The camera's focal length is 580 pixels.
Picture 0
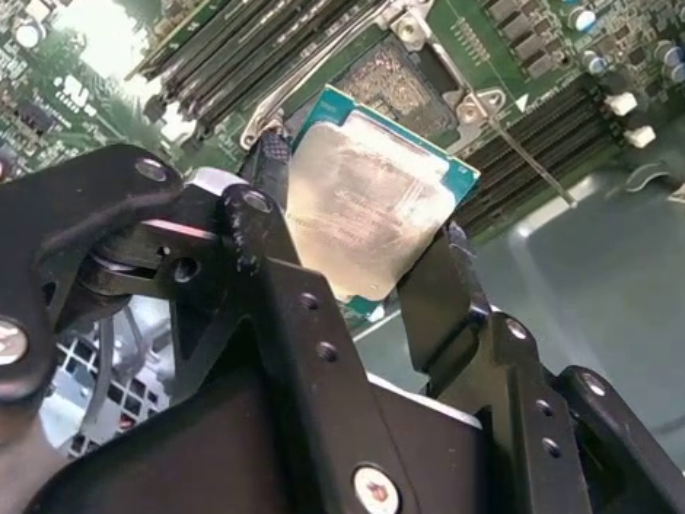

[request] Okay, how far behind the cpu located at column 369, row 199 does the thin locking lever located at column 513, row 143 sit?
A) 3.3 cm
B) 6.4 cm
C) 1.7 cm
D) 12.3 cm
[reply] D
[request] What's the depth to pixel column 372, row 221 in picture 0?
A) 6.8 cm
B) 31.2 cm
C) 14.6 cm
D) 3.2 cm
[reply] C
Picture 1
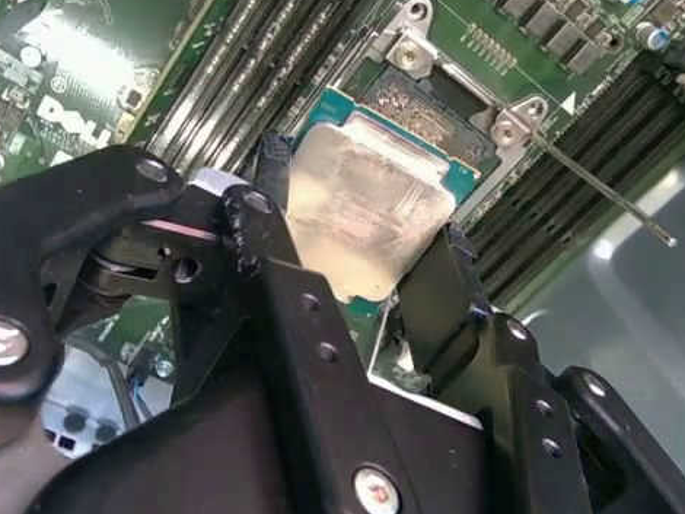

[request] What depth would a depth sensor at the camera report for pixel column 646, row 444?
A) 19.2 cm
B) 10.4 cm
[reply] B
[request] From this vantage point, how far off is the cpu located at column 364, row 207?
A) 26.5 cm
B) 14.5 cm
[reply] B
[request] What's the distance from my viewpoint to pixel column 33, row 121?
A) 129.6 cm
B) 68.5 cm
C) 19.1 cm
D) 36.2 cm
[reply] C
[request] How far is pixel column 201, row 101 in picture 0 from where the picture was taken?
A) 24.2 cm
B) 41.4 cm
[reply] A
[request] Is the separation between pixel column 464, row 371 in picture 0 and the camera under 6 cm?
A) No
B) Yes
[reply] A
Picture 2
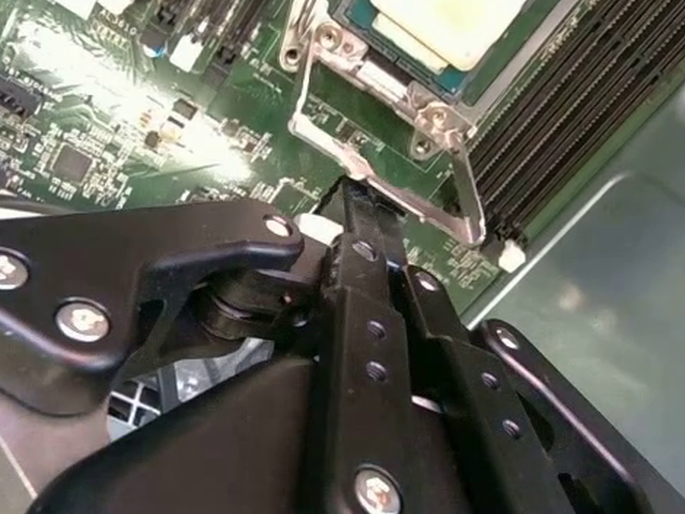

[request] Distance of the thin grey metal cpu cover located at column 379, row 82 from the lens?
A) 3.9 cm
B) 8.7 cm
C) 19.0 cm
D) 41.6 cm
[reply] C
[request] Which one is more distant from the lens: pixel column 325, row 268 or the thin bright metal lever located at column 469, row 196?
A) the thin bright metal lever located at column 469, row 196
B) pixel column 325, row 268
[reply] A
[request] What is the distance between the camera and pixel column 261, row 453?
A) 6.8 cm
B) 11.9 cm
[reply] A
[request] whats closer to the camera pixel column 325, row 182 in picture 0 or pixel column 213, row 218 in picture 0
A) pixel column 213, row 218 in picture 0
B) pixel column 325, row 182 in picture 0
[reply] A
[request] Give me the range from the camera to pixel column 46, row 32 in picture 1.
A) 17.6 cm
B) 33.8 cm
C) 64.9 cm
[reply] A
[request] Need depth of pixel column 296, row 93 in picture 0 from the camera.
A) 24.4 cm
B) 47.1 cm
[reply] A
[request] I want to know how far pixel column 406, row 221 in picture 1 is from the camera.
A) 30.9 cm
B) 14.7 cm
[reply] B
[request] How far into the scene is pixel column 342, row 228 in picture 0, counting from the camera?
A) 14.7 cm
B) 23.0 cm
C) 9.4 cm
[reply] A
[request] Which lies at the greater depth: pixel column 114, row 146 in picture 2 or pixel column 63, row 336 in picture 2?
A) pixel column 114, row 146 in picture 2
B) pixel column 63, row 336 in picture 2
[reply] A
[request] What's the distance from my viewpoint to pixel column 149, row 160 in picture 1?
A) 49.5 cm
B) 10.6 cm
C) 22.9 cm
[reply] B
